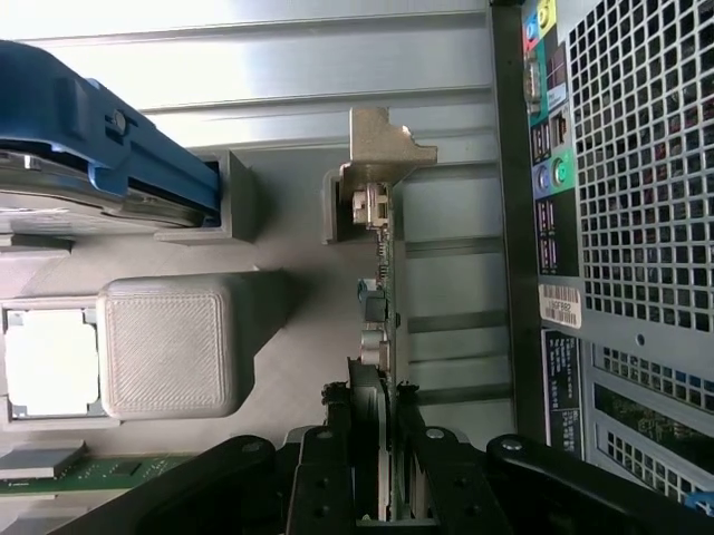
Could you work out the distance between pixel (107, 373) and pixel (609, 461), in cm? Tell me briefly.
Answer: The distance from pixel (107, 373) to pixel (609, 461) is 21.5cm.
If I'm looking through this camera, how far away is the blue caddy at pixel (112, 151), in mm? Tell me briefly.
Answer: The blue caddy at pixel (112, 151) sits 98mm from the camera.
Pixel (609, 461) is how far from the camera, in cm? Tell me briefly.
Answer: The estimated depth of pixel (609, 461) from the camera is 20.3cm.
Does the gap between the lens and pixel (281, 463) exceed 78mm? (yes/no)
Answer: yes
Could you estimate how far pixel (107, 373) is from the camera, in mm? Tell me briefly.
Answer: Pixel (107, 373) appears at a camera distance of 87mm.
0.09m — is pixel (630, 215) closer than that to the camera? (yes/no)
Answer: no
